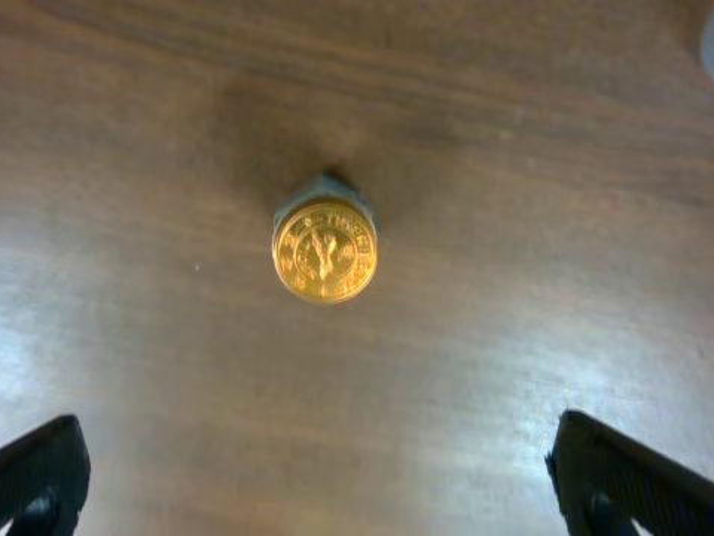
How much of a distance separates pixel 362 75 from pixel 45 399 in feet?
0.775

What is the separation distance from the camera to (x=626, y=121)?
9.02 inches

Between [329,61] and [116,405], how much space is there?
209 millimetres

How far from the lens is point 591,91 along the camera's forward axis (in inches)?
8.82

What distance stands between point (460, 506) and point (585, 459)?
0.236 meters

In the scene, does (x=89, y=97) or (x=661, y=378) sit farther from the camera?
(x=661, y=378)

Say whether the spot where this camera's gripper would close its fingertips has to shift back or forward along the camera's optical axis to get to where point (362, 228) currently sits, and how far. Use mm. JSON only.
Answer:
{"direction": "forward", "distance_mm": 86}

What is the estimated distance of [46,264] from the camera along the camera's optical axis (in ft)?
0.746

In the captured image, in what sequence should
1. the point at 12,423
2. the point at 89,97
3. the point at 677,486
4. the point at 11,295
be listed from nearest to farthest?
the point at 677,486 → the point at 89,97 → the point at 11,295 → the point at 12,423

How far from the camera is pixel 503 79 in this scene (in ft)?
0.720

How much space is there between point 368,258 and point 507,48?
0.379 feet

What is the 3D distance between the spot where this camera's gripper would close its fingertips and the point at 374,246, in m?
0.099

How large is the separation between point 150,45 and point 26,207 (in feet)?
0.320

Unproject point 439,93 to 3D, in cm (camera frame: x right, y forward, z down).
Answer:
(3.7, 21.9, -7.8)

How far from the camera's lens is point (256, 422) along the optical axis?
265 millimetres

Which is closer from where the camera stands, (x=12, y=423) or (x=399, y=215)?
(x=399, y=215)

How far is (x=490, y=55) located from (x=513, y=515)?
26.0 centimetres

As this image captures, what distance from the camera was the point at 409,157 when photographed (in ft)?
0.743

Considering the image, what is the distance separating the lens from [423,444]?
27.8 cm

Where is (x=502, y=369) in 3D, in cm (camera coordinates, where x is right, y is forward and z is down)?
(7.8, 26.6, 5.5)

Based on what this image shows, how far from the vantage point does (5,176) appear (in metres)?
0.213

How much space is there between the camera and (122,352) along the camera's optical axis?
9.66 inches

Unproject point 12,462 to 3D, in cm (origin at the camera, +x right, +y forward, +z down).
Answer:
(-5.3, 7.0, 3.0)

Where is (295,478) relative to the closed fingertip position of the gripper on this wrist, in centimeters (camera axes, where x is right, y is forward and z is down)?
(-2.9, 18.4, 8.9)

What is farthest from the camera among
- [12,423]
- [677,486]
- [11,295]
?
[12,423]

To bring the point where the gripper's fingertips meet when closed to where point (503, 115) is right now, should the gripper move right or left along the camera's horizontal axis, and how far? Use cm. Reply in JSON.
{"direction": "right", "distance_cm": 7.4}

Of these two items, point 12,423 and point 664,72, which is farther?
point 12,423
